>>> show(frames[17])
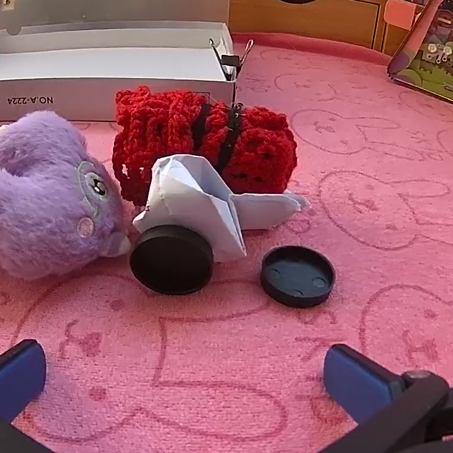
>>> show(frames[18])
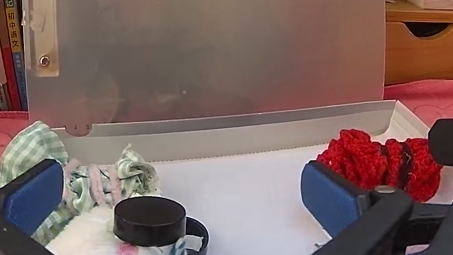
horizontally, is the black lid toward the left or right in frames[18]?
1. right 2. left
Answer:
2
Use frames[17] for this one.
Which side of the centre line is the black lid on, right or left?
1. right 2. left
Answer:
1
